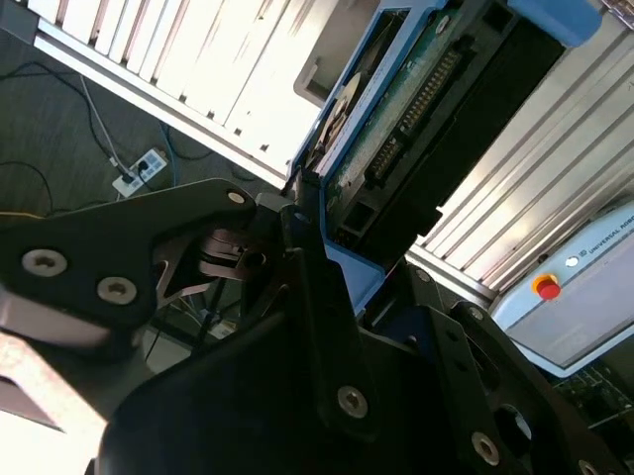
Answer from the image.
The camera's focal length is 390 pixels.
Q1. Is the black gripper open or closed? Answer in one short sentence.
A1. The gripper looks open, with its fingers apart.

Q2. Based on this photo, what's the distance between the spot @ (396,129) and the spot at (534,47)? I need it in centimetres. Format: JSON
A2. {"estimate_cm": 4.1}

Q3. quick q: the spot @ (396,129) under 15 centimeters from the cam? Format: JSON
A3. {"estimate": true}

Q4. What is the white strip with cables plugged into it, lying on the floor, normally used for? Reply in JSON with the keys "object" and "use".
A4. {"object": "power strip", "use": "supplying electricity to several plugged-in devices"}

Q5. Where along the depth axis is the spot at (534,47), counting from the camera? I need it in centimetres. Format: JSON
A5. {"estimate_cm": 10.1}

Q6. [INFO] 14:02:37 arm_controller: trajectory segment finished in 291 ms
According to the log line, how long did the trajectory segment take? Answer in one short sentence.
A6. The trajectory segment took 291 ms.

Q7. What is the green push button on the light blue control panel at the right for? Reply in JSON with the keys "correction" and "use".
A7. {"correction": "the push button is red, not green", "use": "stopping the robot in an emergency"}

